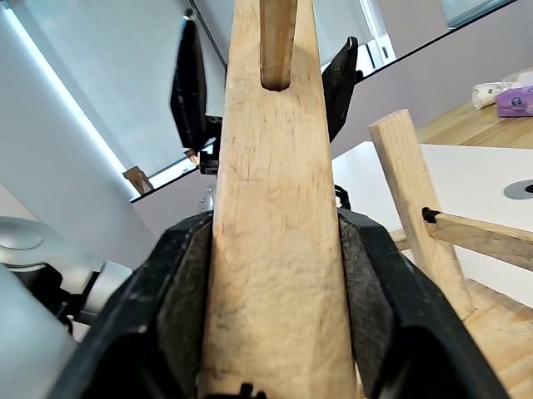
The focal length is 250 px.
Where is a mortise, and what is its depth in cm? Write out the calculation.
Position in the image: (277, 50)
Edges: (260, 45), (292, 45)
Span in pixels = 292 - 260 = 32 px
Actual span ~ 1.1 cm
Depth = focal length * actual span / span in pixels = 250 * 1.1 / 32 = 8.6 cm
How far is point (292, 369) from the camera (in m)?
0.067
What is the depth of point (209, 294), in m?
0.073
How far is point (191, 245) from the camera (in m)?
0.068
